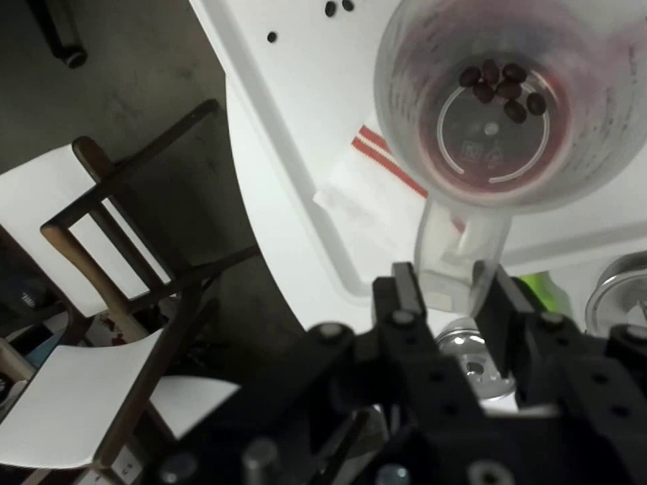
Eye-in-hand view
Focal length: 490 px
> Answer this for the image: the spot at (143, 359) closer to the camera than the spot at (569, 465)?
no
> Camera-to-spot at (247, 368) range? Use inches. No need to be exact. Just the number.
81
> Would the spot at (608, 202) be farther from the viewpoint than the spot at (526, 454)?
yes
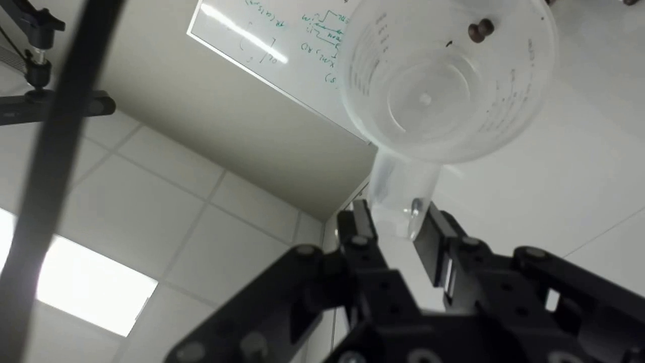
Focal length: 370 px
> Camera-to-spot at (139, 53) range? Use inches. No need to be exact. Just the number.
90
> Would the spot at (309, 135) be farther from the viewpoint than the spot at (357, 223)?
yes
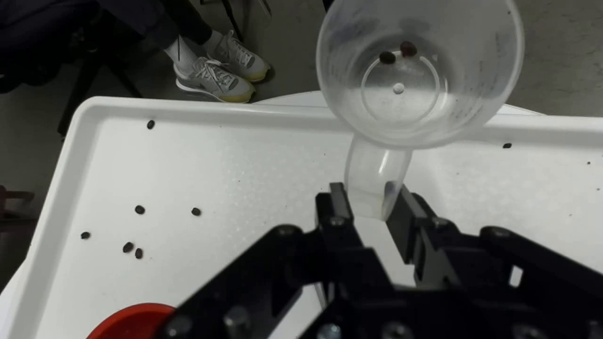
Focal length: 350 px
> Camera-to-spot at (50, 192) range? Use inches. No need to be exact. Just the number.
15
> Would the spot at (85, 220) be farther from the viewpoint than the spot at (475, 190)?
yes
